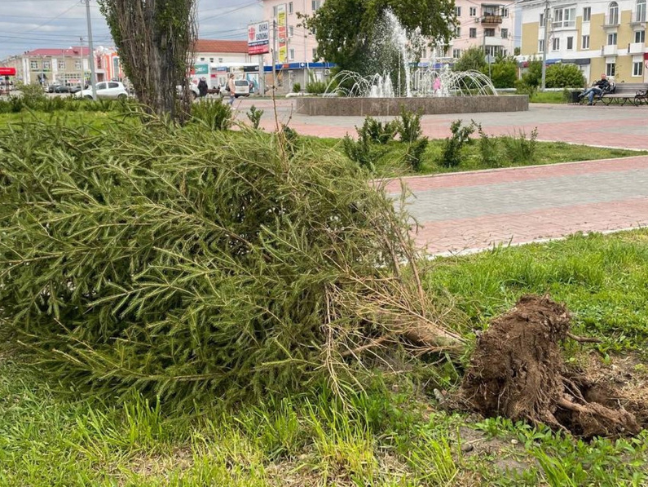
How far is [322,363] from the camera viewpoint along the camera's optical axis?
125 inches

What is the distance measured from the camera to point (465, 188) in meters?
9.97

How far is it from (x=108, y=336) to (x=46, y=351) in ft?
1.18

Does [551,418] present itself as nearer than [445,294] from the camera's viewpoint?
Yes

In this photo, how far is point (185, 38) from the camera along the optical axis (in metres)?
12.9

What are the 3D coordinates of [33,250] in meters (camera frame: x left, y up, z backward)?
(1.38, -0.03, -3.40)

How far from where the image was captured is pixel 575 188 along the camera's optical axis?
9.69 m

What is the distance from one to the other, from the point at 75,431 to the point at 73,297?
0.64 metres

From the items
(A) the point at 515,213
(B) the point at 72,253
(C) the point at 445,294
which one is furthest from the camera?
(A) the point at 515,213

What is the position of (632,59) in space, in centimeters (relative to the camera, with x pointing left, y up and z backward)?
(-2966, 1771, -6947)

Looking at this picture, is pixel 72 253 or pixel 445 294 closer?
pixel 72 253

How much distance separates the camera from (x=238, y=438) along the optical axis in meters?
3.00

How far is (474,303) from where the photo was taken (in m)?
4.44

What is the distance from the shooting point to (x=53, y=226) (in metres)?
3.52

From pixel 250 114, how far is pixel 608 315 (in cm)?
291

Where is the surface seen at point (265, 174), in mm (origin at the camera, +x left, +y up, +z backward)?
(289, 342, -3545)

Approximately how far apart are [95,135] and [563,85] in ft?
161

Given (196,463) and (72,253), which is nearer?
(196,463)

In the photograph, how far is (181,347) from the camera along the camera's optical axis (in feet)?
10.7

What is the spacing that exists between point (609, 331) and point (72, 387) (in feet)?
9.32

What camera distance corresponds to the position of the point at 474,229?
7.28 m

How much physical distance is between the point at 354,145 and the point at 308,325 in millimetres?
7441

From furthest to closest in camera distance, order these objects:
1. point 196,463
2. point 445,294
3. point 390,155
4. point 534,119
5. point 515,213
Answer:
point 534,119 → point 390,155 → point 515,213 → point 445,294 → point 196,463
